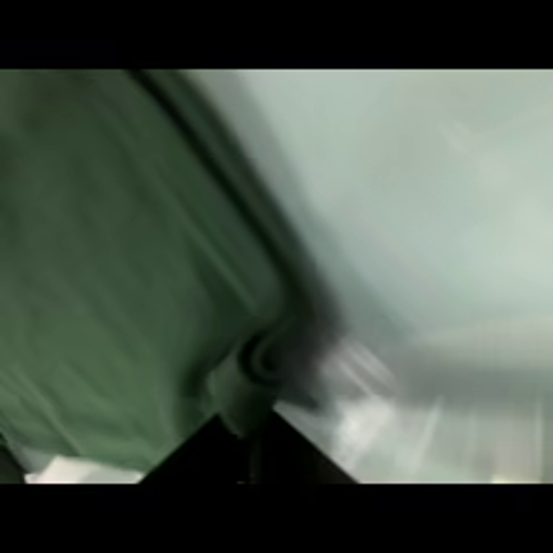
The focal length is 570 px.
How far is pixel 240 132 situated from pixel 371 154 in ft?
0.106

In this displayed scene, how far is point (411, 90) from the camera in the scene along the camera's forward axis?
9.9 cm

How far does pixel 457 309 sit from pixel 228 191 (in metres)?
0.061

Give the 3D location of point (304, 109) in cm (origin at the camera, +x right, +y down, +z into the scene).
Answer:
(1.3, -4.0, 11.4)

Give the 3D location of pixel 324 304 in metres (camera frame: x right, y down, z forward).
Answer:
(0.022, -0.001, 0.146)

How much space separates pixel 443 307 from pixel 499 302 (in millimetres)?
12

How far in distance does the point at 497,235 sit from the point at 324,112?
0.133 ft

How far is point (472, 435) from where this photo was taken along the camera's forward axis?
0.143m

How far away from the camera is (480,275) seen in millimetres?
113

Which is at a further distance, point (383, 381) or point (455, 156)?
point (383, 381)

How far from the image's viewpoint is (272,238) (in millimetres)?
142

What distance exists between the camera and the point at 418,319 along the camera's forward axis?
0.427 ft

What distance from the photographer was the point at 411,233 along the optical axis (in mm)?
117

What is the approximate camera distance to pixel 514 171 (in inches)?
3.79

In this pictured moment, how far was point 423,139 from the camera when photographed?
10.2cm

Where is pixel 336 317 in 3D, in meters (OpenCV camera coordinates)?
(0.025, 0.003, 0.146)

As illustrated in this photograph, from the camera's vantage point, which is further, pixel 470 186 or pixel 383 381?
pixel 383 381

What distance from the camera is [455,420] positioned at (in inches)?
5.64
